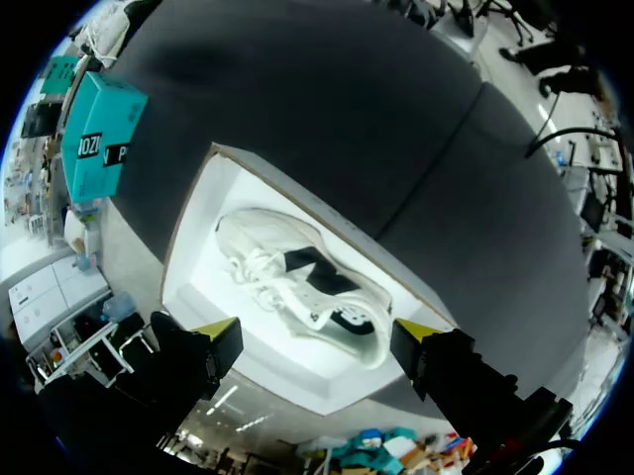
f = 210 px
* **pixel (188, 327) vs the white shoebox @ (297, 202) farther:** Pixel (188, 327).
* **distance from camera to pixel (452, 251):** 0.283 metres.
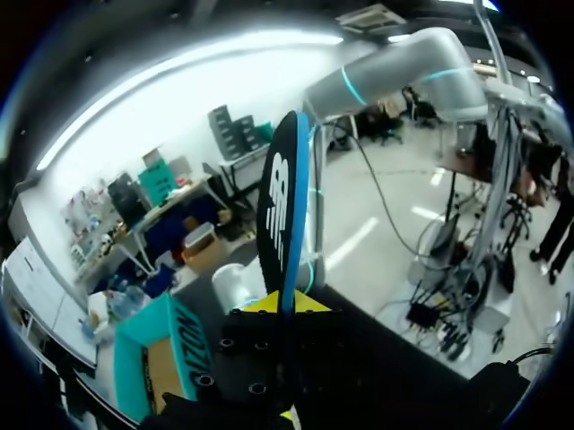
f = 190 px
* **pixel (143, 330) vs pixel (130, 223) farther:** Pixel (130, 223).
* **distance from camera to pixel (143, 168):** 2.037 metres.
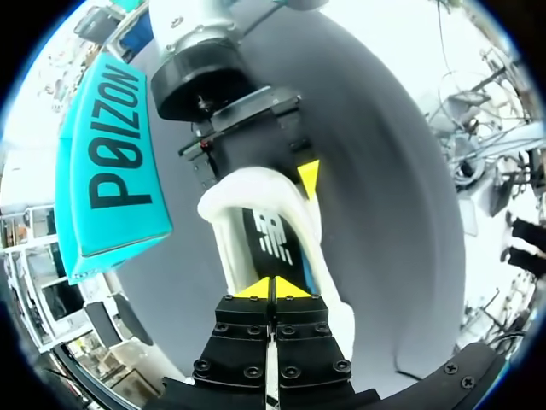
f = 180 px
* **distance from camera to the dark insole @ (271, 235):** 0.169 metres.
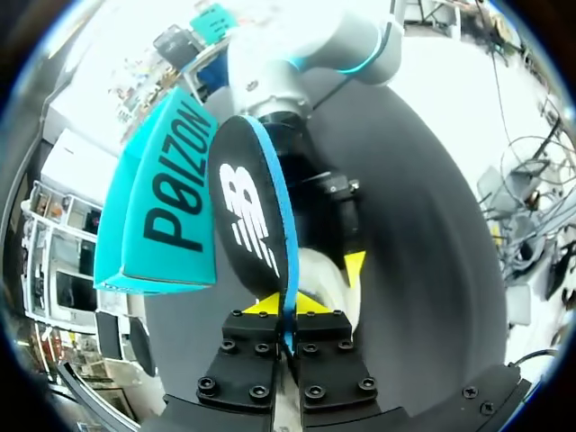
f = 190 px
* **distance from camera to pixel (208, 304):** 0.273 metres.
